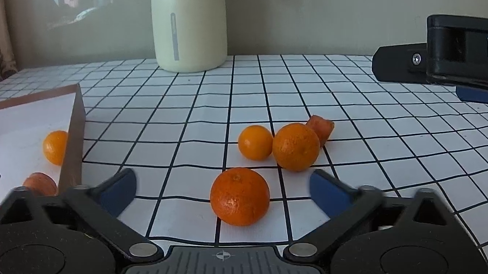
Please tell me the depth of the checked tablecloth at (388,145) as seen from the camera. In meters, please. 0.239 meters
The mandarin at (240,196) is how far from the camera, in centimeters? 16.0 centimeters
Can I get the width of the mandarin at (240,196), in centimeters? 3.9 centimeters
